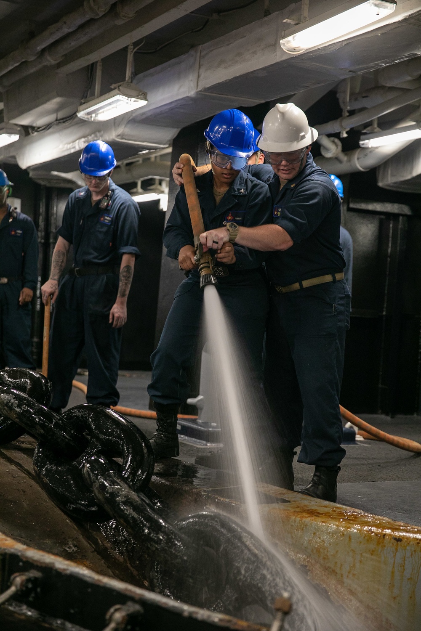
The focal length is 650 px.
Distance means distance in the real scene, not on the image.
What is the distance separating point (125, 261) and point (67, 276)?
1.57 feet

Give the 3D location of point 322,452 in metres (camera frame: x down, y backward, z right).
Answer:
(0.63, -2.99, 0.51)

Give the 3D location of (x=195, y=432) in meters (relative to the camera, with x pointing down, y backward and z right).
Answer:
(0.95, -5.25, -0.12)

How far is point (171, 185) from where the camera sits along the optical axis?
22.1ft

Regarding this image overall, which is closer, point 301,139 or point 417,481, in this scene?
point 301,139

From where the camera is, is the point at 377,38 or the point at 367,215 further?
the point at 367,215

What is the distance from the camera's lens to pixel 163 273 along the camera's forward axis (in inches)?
263

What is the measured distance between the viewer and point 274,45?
4.32m

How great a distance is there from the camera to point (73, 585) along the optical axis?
1.41m

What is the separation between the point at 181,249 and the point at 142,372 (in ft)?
28.3

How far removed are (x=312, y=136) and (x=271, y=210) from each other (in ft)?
1.35

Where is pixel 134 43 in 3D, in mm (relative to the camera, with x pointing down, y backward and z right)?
(-2629, -6277, -730)

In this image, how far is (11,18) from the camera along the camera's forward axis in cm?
594

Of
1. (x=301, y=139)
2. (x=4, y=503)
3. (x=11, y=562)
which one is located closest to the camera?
(x=11, y=562)

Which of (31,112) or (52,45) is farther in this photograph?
(31,112)

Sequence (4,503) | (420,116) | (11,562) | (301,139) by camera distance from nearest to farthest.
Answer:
(11,562) → (4,503) → (301,139) → (420,116)

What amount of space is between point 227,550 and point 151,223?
10168 millimetres

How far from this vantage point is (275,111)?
312 centimetres

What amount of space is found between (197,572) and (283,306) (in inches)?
63.4

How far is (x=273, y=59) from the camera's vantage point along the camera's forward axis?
14.1ft

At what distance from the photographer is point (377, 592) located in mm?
2131

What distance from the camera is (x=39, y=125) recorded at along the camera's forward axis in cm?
769

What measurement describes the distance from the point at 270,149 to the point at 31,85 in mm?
4776
